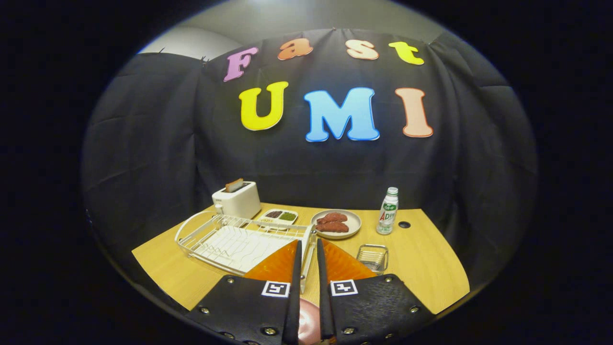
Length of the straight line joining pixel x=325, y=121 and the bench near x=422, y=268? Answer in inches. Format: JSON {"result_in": 30.0}
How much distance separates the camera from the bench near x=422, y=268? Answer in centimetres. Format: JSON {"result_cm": 28.1}
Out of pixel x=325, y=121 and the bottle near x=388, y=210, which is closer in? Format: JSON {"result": "bottle near x=388, y=210"}
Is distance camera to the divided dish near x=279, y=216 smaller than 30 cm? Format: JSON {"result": false}
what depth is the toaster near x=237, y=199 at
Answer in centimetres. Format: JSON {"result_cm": 57.0}
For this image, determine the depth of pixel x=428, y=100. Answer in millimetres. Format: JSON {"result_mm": 525}
